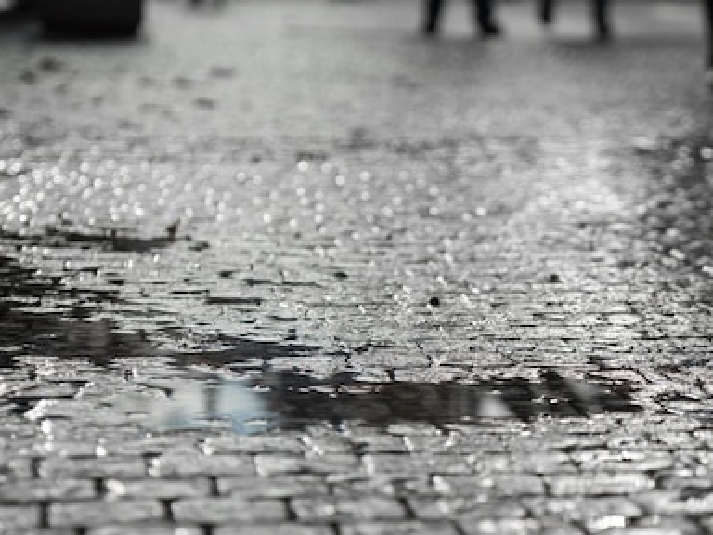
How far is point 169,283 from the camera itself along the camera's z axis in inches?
206

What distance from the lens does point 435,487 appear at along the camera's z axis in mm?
3390

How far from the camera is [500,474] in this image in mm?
3475

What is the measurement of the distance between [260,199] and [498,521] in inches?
143

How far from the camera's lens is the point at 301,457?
3550 millimetres

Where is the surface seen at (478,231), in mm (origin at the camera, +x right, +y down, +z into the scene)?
(313, -93, 6247)

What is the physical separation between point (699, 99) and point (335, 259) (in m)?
5.50

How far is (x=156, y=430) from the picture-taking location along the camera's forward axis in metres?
3.73

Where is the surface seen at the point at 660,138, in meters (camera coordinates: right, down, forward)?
(1.11, -0.47, 8.86)

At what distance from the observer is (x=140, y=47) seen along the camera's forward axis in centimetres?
1490

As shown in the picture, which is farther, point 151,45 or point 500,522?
point 151,45

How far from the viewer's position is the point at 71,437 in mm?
3662

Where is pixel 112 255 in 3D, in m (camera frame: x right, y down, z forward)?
(-0.57, -0.03, 5.68)

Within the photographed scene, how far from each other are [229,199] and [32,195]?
554 mm

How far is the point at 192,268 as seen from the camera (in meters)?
5.46

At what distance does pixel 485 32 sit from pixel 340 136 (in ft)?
30.8

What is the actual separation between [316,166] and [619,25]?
13.1 m

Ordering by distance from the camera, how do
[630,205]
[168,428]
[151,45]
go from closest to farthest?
[168,428] → [630,205] → [151,45]

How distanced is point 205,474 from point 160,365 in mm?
872

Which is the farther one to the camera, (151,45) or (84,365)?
(151,45)

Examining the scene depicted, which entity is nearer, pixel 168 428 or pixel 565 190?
pixel 168 428

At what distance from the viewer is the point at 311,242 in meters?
5.96

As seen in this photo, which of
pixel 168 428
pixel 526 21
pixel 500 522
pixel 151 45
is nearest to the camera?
pixel 500 522
